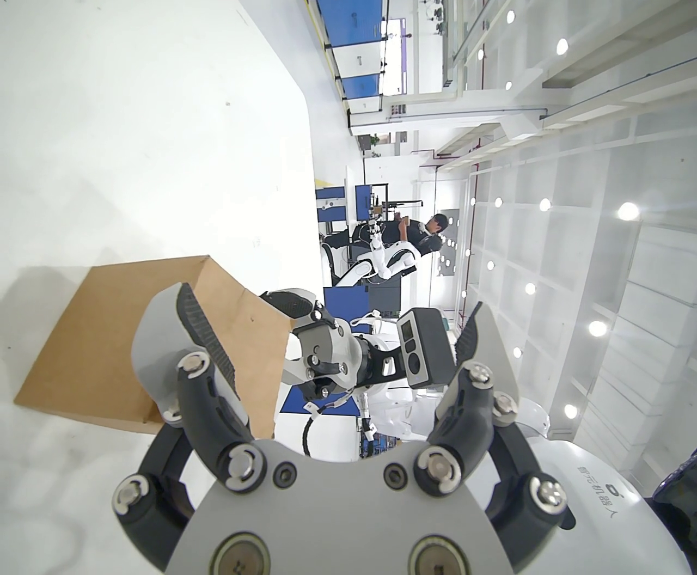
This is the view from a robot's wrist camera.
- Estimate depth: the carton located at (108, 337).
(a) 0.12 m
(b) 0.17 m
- a
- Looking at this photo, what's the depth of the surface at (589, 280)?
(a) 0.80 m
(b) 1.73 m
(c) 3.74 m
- c
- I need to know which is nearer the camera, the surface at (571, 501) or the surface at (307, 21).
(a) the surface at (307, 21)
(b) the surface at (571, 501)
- b
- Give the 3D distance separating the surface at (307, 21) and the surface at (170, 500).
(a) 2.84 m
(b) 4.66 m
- b
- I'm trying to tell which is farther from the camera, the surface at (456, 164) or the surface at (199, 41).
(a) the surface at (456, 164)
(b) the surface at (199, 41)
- a
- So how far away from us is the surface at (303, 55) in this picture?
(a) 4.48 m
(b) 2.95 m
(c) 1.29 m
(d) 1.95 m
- b
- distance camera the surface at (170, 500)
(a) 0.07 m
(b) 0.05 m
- a
